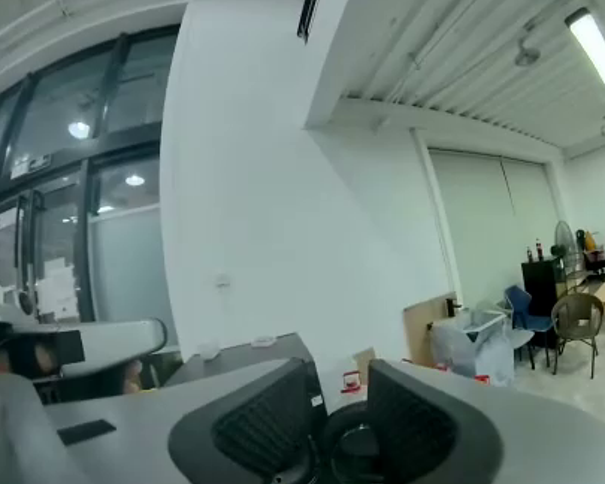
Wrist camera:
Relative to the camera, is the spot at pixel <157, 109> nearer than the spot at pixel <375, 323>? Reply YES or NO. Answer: NO
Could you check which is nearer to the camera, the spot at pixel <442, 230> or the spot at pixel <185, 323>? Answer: The spot at pixel <185, 323>, it seems.
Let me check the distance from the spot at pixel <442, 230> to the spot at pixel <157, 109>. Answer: About 2.9 m apart.
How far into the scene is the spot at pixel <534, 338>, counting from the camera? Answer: About 1.5 m.
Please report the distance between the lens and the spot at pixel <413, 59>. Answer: Around 1.3 m.
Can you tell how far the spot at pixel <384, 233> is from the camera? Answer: Somewhere near 1.7 m.
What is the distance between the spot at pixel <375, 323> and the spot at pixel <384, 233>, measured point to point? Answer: Straight line: 0.7 m.
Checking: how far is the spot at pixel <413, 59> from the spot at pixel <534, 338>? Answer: Around 3.0 m, point to point.
